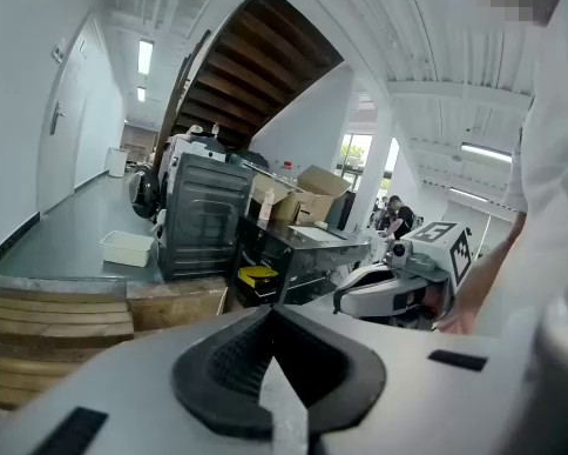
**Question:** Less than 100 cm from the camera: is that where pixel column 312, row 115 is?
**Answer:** no

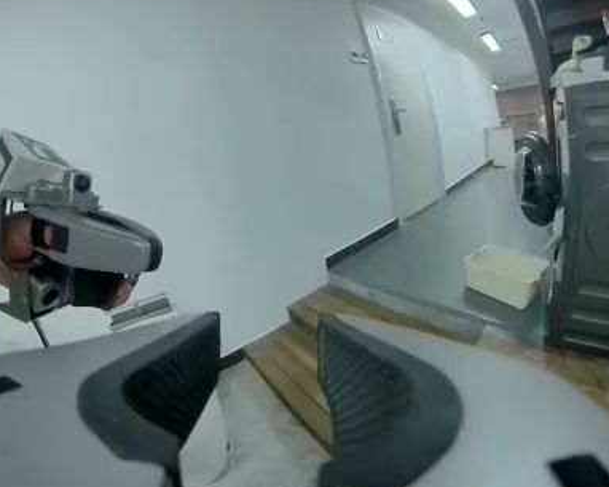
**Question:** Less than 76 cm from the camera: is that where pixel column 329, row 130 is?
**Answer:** no

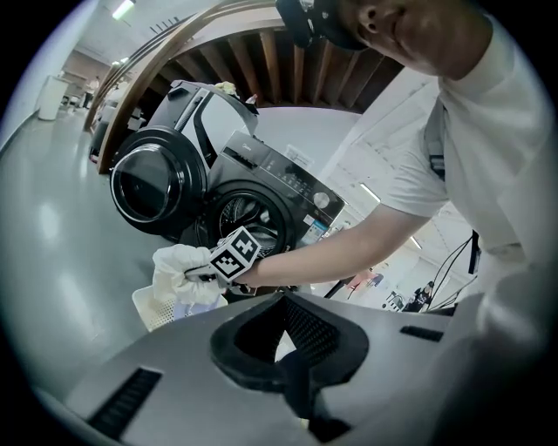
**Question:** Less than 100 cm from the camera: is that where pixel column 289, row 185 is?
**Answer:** yes

